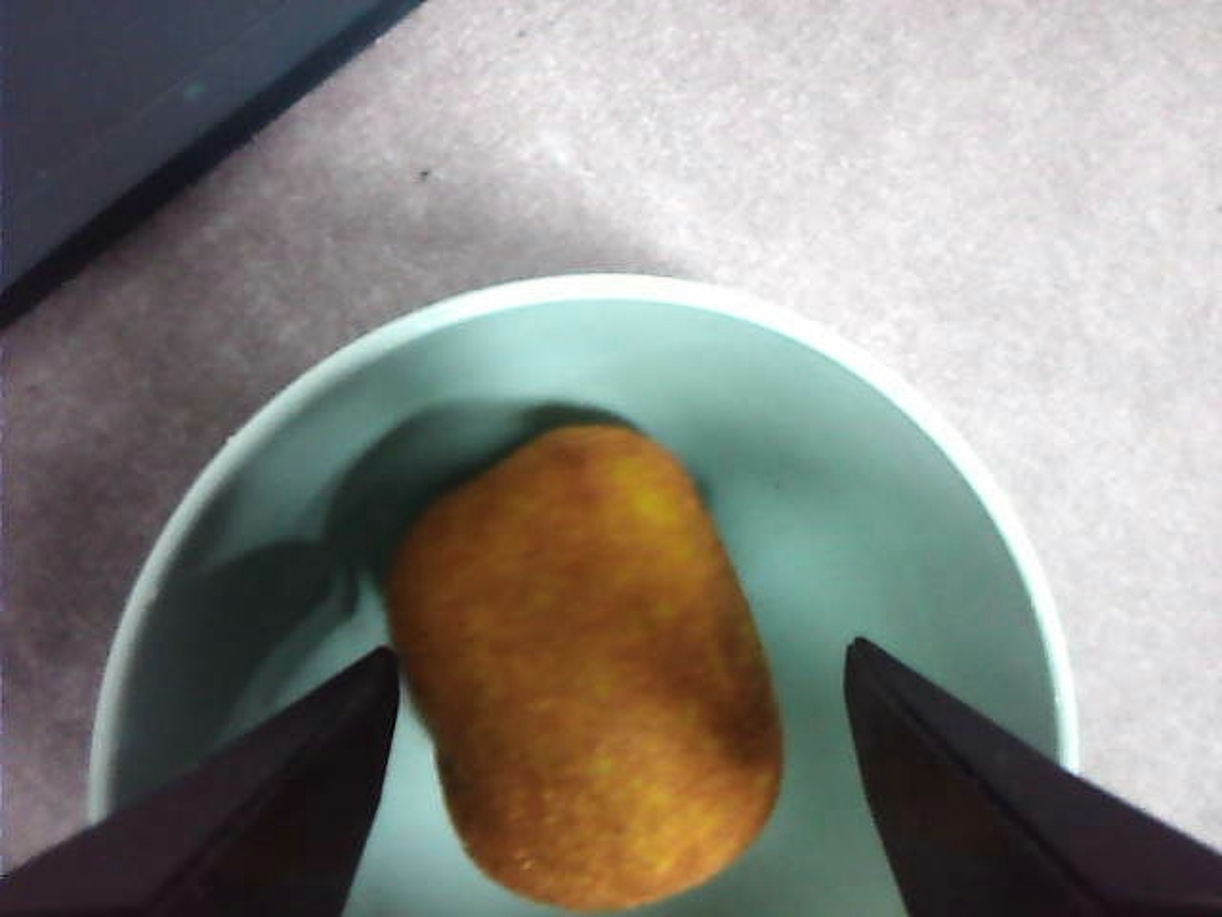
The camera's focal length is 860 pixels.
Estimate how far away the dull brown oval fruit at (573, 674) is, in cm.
12.3
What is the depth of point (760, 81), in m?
0.18
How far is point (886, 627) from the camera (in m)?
0.14
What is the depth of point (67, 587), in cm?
14.6
